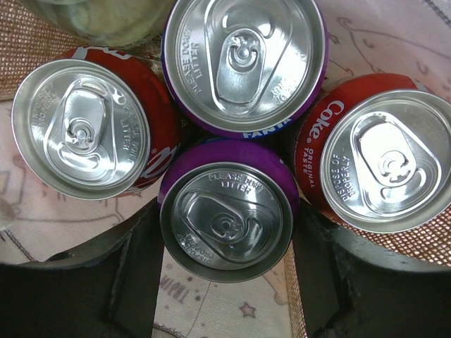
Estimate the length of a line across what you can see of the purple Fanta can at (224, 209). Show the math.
Physical size ≈ 5.7 cm
Edges: (159, 193), (292, 226)
Size in the image = √((292 − 159)² + (226 − 193)²) = 137 px
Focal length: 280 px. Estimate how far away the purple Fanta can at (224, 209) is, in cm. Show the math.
Distance from the camera = focal length × physical size / size in the image = 280 × 5.7 / 137 = 11.6 cm
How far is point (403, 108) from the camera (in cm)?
9.4
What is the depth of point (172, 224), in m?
0.116
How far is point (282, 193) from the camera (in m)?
0.109
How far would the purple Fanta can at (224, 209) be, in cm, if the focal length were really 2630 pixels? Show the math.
Distance from the camera = focal length × physical size / size in the image = 2630 × 5.7 / 137 = 109.4 cm
